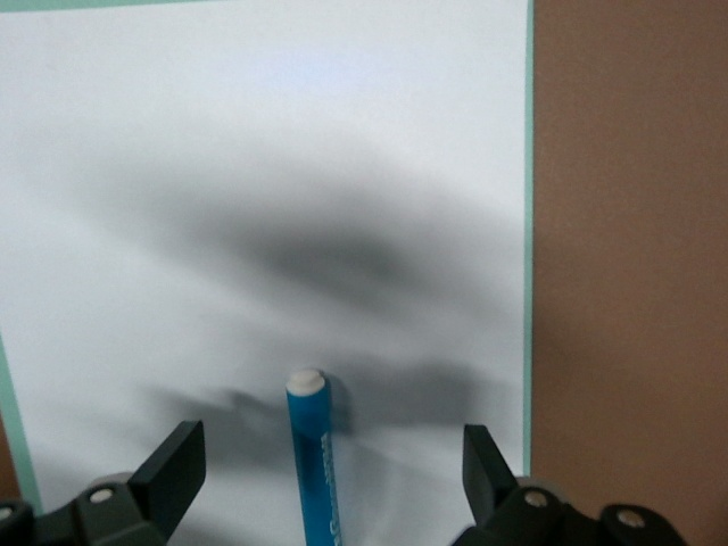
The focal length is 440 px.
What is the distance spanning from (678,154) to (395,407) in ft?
0.488

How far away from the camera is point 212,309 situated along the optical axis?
17.5cm

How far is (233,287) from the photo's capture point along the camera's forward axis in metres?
0.173

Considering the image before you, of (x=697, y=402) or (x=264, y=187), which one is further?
(x=697, y=402)

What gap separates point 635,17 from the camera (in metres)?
0.157

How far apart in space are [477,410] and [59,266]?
17.8 centimetres

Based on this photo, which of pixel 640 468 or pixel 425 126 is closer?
pixel 425 126

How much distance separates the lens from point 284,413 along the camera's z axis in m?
0.185

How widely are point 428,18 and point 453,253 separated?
85mm

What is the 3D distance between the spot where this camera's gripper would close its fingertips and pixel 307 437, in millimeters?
16

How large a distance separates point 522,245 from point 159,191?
14.0 centimetres

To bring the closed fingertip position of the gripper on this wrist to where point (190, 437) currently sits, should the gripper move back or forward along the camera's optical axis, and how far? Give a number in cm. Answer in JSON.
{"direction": "back", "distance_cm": 2.7}

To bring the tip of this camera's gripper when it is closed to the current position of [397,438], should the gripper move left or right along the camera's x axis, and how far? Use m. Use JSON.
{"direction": "right", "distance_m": 0.024}

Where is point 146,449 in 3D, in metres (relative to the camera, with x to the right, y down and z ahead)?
(-0.094, 0.075, 0.187)

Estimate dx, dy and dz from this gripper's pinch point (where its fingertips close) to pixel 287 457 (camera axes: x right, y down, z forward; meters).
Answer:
(-0.023, 0.019, 0.025)

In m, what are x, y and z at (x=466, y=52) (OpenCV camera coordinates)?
(0.036, -0.080, 0.157)

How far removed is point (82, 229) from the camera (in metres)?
0.168

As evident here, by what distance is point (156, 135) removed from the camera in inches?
6.34

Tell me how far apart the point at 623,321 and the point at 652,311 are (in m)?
0.012

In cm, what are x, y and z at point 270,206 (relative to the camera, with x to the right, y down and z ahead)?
(-3.7, -2.6, 16.7)

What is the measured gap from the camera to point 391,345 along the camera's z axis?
179 mm

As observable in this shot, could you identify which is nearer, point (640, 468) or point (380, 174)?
point (380, 174)

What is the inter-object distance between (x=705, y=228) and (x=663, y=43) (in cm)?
7.2

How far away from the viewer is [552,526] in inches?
3.79

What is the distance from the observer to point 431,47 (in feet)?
0.513
